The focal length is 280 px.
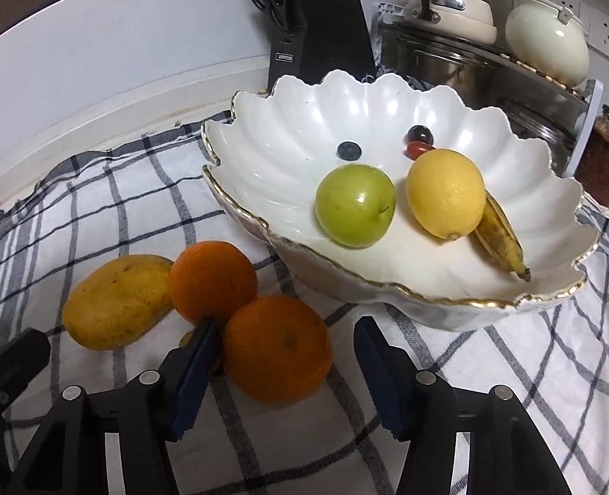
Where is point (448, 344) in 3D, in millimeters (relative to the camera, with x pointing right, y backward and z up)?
(82, -138, -54)

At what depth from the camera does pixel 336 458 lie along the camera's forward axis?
0.10 metres

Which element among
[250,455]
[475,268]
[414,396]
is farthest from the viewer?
[475,268]

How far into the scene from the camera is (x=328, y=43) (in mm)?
315

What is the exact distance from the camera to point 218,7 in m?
0.29

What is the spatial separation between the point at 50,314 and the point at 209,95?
374 mm

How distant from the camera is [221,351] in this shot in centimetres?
10.9

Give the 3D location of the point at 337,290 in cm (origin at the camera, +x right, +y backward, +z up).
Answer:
(1.3, -11.4, -1.7)

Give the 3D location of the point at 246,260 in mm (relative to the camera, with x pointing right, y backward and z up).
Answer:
(-29, -139, -6)

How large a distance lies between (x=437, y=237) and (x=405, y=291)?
0.359 feet

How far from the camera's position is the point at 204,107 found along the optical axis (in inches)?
14.89

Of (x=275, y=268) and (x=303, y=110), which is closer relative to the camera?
(x=275, y=268)

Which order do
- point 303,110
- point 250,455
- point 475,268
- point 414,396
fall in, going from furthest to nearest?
point 303,110 > point 475,268 > point 250,455 > point 414,396

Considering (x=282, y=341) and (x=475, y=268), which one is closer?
(x=282, y=341)

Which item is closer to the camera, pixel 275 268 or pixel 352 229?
pixel 352 229

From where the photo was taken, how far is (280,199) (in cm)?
19.4

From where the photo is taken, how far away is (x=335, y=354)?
13.7cm

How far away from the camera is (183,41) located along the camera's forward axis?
0.31m

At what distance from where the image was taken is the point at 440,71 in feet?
1.15

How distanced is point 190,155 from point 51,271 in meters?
0.18

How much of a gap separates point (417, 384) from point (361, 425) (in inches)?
2.51

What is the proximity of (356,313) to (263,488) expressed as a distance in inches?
4.10

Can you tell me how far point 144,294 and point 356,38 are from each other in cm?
42.0
